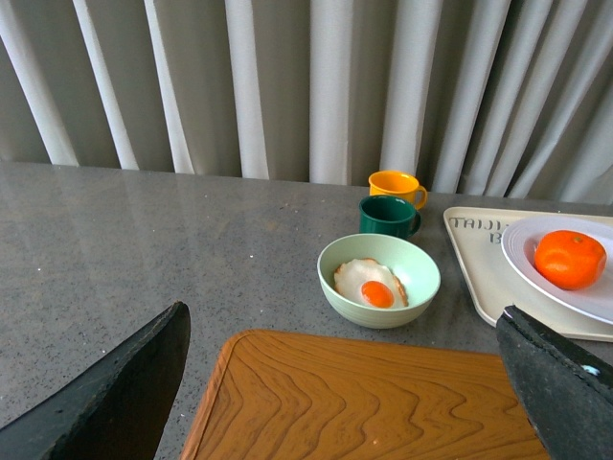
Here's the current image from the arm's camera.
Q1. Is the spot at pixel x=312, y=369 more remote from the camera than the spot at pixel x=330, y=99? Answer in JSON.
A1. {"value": false}

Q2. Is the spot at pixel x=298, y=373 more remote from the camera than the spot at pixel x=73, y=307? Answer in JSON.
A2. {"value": false}

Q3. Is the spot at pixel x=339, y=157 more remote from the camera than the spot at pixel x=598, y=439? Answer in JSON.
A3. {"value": true}

